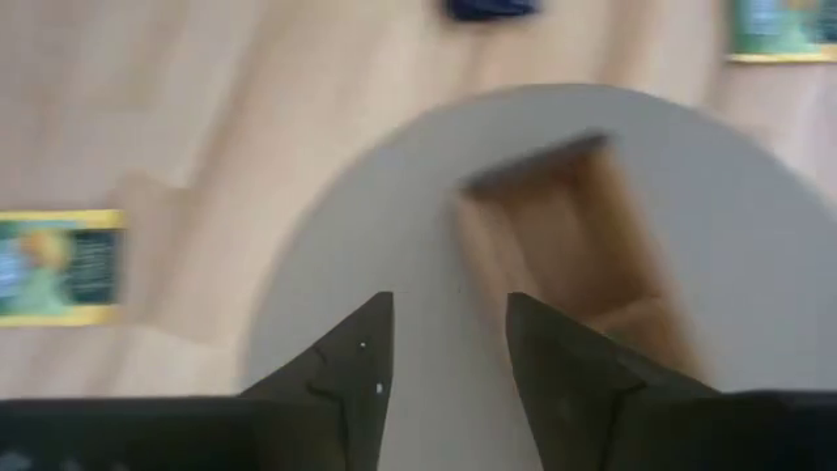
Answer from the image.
If this shot were displayed mirrored, like a selfie preview, is the green packet at pixel (782, 32) on the left or right of the green-and-yellow lemon-and-lime tea packet at pixel (59, 244)?
left

Knock the green-and-yellow lemon-and-lime tea packet at pixel (59, 244) into the green packet at pixel (782, 32): which way does the green packet at pixel (782, 32) go on camera, left or right?
right

Suppose you tipped the photo onto its side so its top edge faced right. Which of the green packet at pixel (782, 32) or the green-and-yellow lemon-and-lime tea packet at pixel (59, 244) would sit nearer the left edge?
the green-and-yellow lemon-and-lime tea packet

If y increases upward from the bottom of the image, is the y of the green-and-yellow lemon-and-lime tea packet at pixel (59, 244) minus the y of the green packet at pixel (782, 32) negative or positive?
negative

